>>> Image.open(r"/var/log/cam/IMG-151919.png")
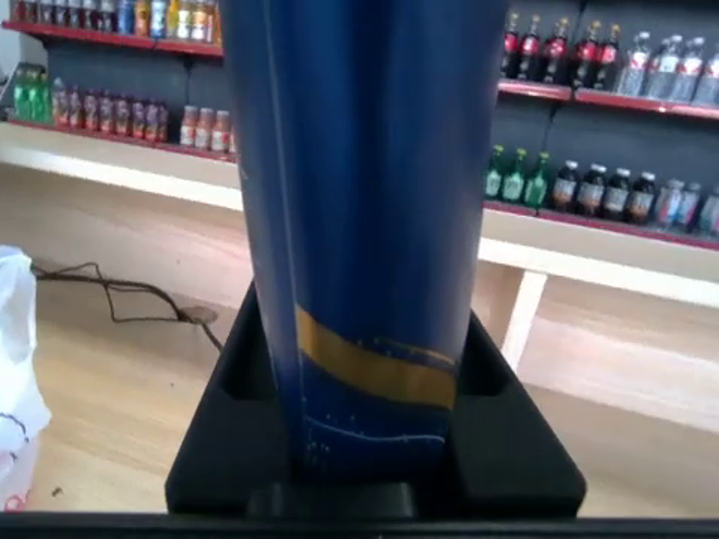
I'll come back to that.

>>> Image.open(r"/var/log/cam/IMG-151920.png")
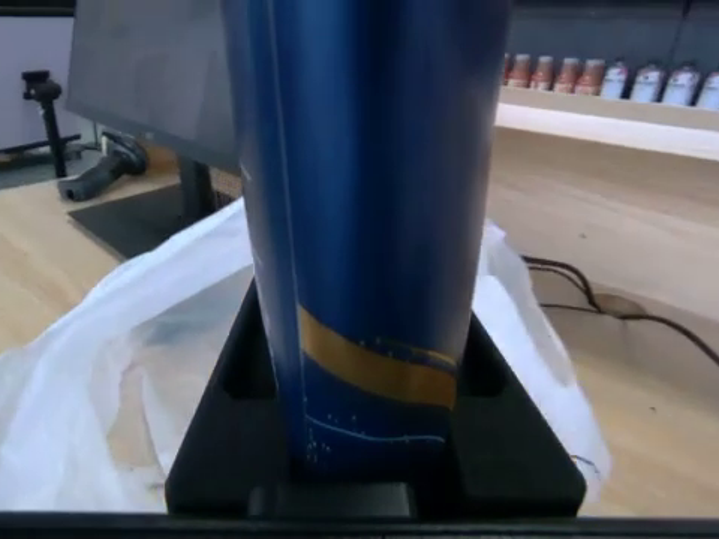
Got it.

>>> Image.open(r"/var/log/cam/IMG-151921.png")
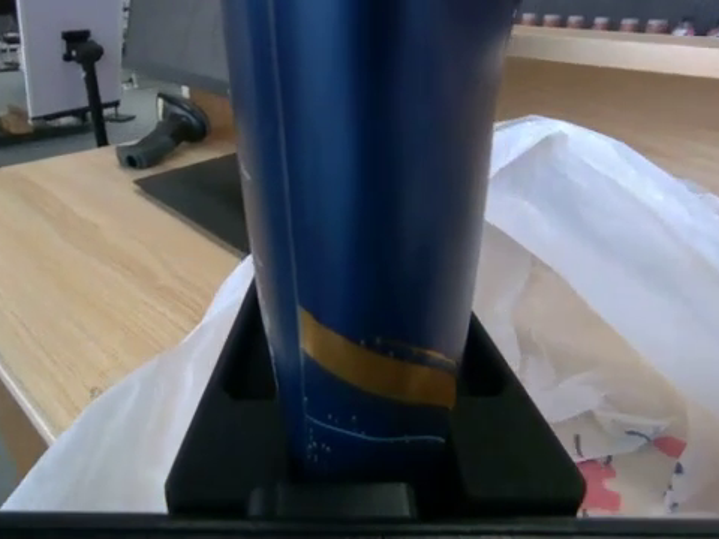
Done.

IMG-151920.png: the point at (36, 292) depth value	0.450 meters
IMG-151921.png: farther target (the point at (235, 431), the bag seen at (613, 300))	the bag seen at (613, 300)
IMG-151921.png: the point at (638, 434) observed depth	0.279 meters
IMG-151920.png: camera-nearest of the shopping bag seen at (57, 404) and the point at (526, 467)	the point at (526, 467)
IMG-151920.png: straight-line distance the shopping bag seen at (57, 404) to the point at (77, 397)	0.015 meters
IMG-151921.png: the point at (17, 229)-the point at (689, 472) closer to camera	the point at (689, 472)
